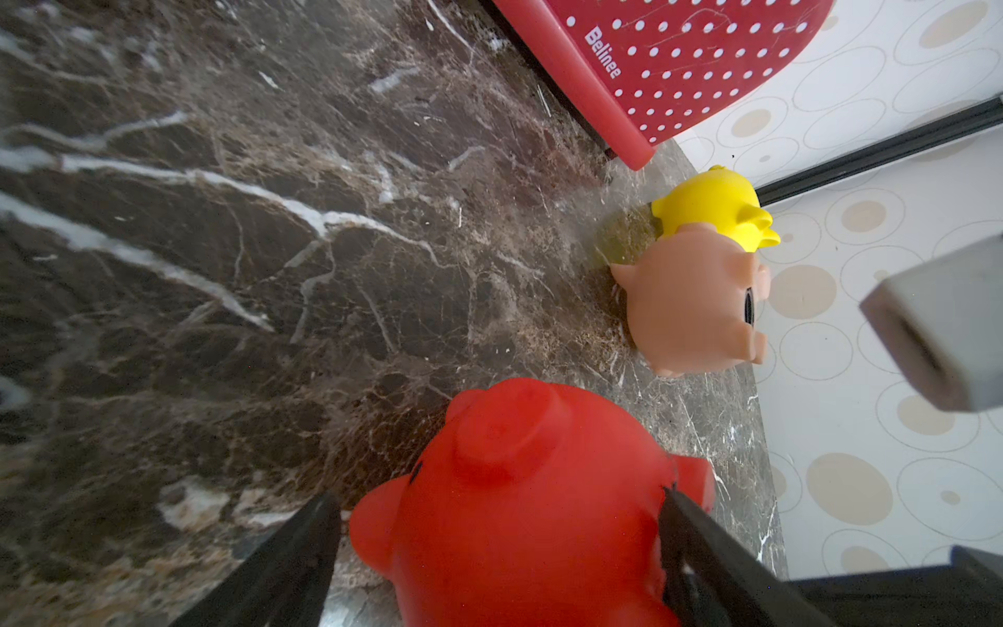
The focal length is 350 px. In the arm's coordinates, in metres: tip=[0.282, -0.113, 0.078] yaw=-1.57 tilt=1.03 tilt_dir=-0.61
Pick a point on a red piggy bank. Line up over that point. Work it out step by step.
Red piggy bank: pixel (513, 536)
Going straight down, the gripper lands at: (496, 512)
Offset right in the picture ≈ -0.003 m
Offset up in the picture ≈ -0.004 m
Picture right, in the arm's axes = (cos(yaw), sin(yaw)) = (cos(-1.57), sin(-1.57)) = (0.001, -1.000)
Picture up, in the arm's axes = (-sin(yaw), cos(yaw)) = (1.000, 0.001)
Move = offset right * picture right + offset up * picture up = -0.003 * (0.001, -1.000) + (-0.004) * (1.000, 0.001) = (-0.004, 0.003) m
Target = tip + move = (0.282, -0.113) + (-0.004, 0.003) = (0.278, -0.110) m
Distance to move = sqrt((-0.004)^2 + 0.003^2) = 0.005 m
Lined up before the move (within 0.02 m)? 0.005 < 0.02, so yes
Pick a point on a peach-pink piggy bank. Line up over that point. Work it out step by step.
Peach-pink piggy bank: pixel (695, 283)
Going straight down, the gripper lands at: (496, 512)
Offset right in the picture ≈ 0.209 m
Offset up in the picture ≈ 0.120 m
Picture right, in the arm's axes = (cos(yaw), sin(yaw)) = (cos(-1.57), sin(-1.57)) = (0.001, -1.000)
Picture up, in the arm's axes = (-sin(yaw), cos(yaw)) = (1.000, 0.001)
Move = offset right * picture right + offset up * picture up = 0.209 * (0.001, -1.000) + 0.120 * (1.000, 0.001) = (0.120, -0.209) m
Target = tip + move = (0.282, -0.113) + (0.120, -0.209) = (0.402, -0.322) m
Distance to move = sqrt(0.120^2 + (-0.209)^2) = 0.241 m
Lined up before the move (within 0.02 m)? 0.241 >= 0.02, so no
